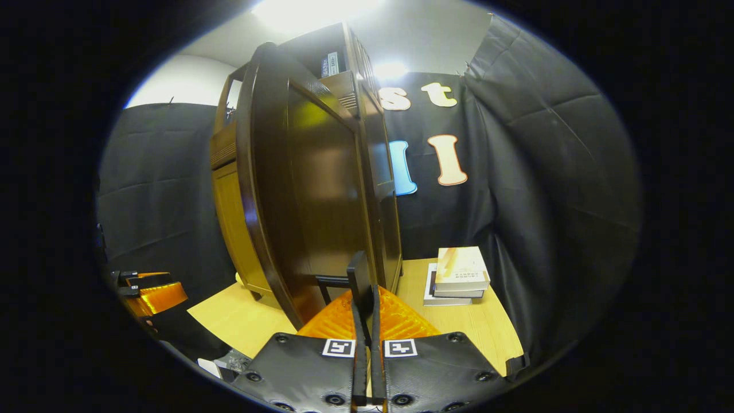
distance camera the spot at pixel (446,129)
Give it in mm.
About 412 mm
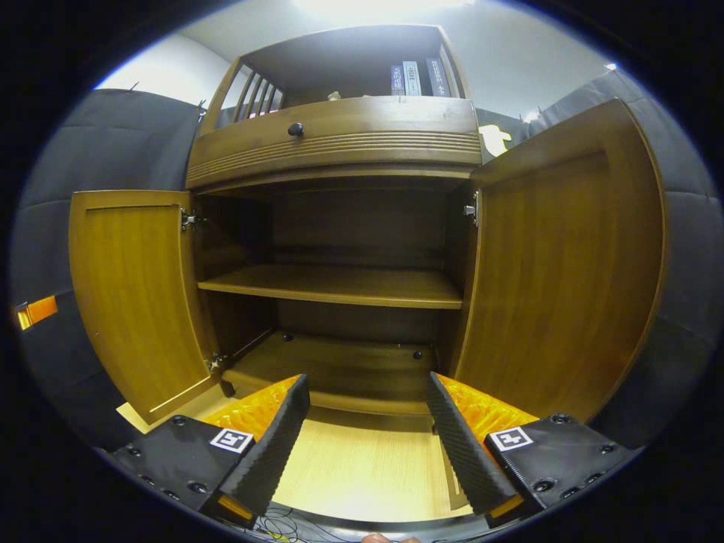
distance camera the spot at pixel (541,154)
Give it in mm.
About 132 mm
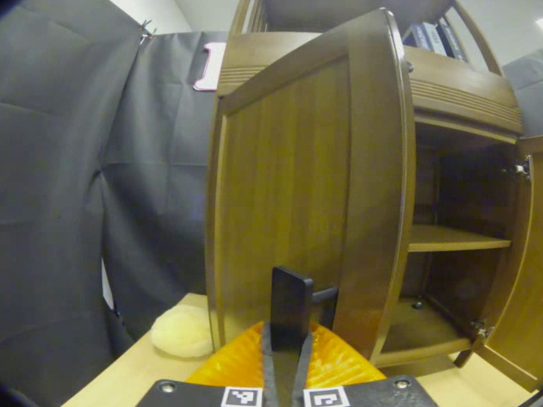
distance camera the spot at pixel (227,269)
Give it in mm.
About 336 mm
